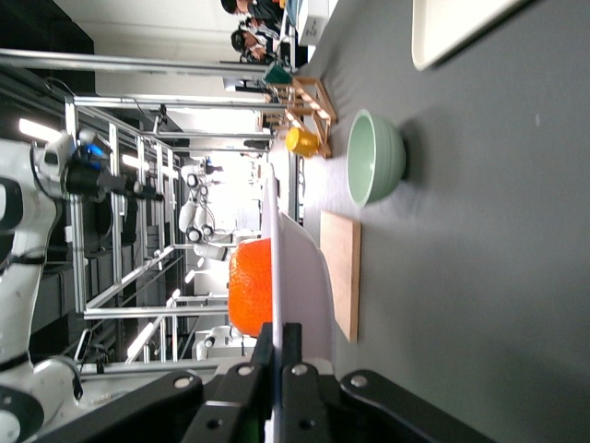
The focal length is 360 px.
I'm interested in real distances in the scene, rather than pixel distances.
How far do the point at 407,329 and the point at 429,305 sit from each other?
7.7 cm

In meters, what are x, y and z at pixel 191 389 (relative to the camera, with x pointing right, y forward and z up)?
(-0.032, 0.107, -0.050)

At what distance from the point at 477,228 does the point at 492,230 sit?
0.022 metres

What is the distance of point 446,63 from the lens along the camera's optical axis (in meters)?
0.382

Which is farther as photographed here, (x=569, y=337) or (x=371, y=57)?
(x=371, y=57)

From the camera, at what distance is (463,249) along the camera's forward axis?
0.351 metres

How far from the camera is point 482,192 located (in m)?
0.322

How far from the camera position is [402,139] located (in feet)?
1.560

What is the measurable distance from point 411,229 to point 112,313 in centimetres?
201.2

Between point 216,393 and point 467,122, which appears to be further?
point 467,122

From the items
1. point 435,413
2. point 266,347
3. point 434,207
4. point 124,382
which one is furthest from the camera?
point 124,382

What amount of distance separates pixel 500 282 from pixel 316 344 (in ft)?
0.678

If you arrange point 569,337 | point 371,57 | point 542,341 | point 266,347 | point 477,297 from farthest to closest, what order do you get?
point 371,57, point 477,297, point 542,341, point 569,337, point 266,347

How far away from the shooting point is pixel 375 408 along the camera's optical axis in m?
0.098

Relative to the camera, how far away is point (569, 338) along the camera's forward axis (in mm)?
233

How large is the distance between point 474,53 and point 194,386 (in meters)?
0.367

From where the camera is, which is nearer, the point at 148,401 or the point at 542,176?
the point at 148,401

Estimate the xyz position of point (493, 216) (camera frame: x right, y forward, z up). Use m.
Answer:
(0.169, 0.307, 0.005)

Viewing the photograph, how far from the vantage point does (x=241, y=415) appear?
8.9 cm

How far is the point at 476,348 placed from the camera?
1.082ft

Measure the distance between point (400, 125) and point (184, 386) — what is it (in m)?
0.470

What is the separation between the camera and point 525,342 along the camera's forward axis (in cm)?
27.0

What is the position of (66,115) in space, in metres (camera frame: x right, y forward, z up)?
(-1.200, 1.835, 0.555)
